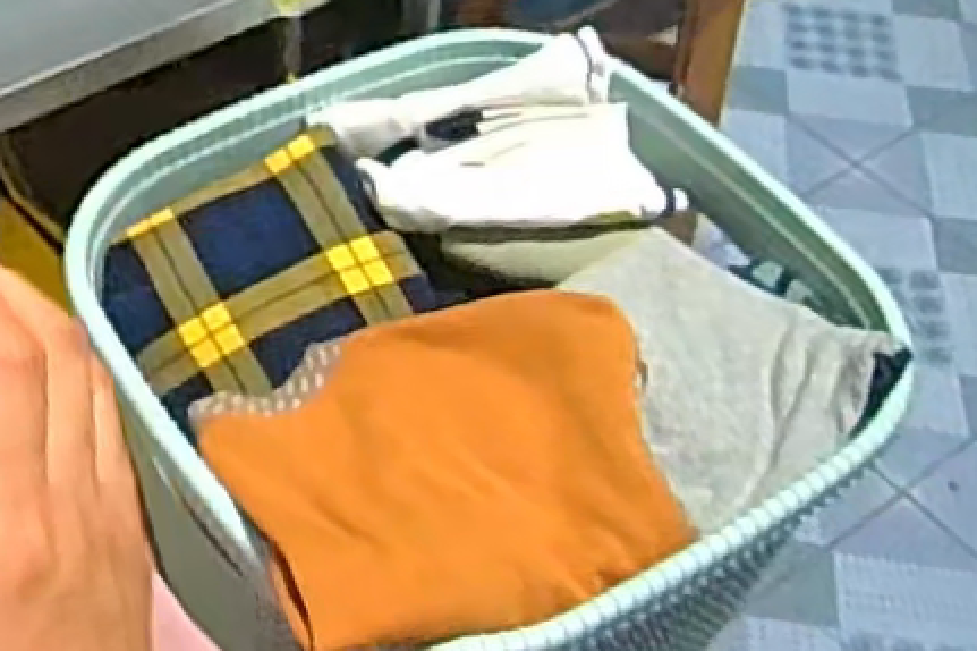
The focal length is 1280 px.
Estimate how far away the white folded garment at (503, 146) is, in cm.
79.9
